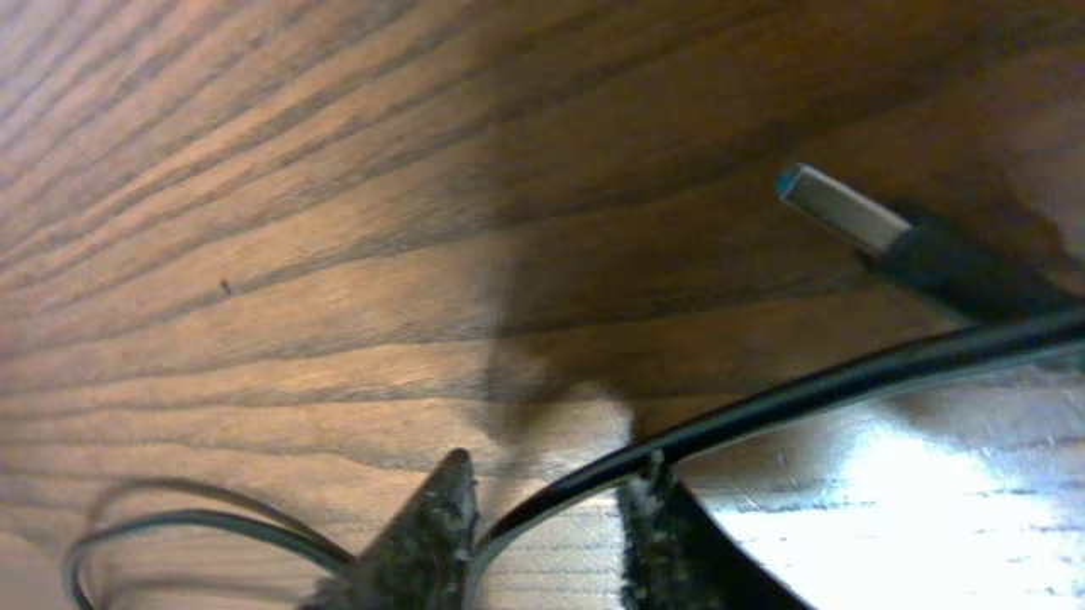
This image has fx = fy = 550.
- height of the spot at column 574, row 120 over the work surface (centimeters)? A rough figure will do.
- 0 centimetres.
